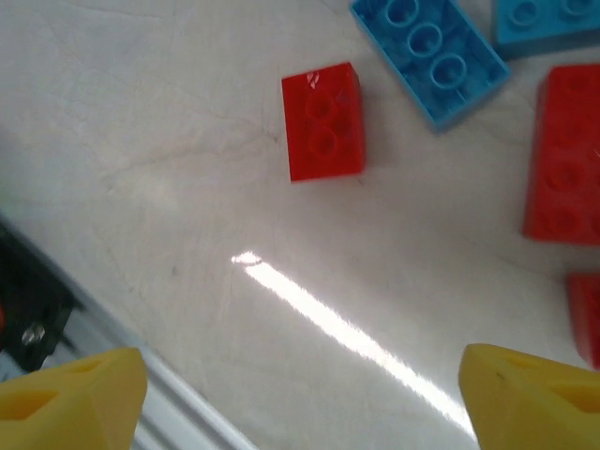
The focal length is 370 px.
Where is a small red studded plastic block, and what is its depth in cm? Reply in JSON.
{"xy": [322, 98], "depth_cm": 16.0}
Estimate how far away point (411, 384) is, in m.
0.172
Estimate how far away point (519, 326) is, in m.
0.155
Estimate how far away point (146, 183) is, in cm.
22.6
